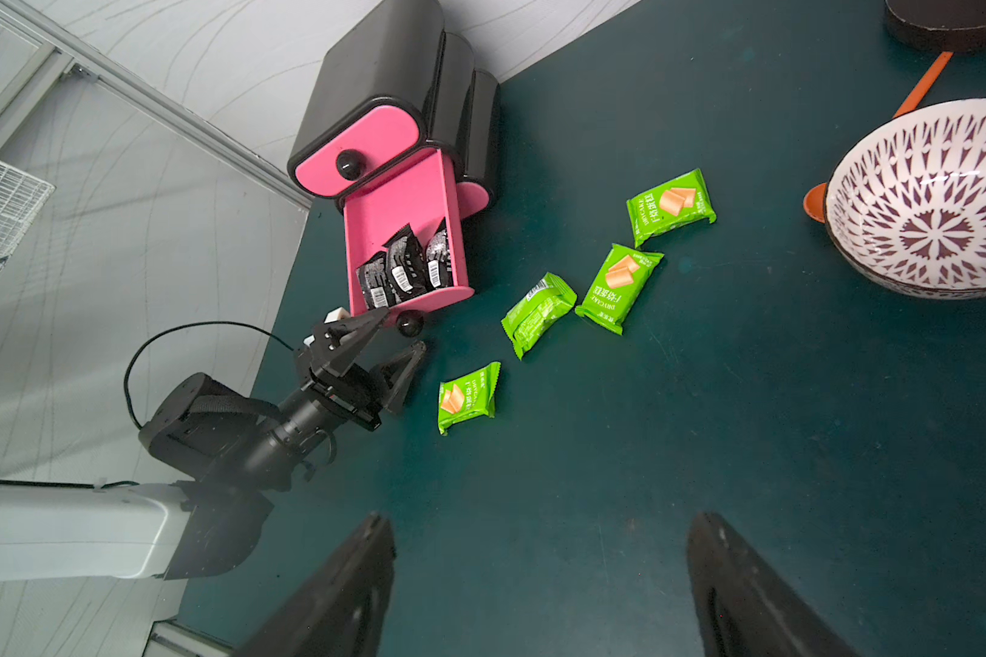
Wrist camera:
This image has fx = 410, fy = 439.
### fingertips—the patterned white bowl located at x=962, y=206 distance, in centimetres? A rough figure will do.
33 cm

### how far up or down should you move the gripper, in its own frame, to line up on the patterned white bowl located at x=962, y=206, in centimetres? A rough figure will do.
up by 3 cm

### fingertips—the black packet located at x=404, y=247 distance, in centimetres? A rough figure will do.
40 cm

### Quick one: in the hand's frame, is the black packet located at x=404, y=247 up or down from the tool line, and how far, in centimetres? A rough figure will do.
down by 5 cm

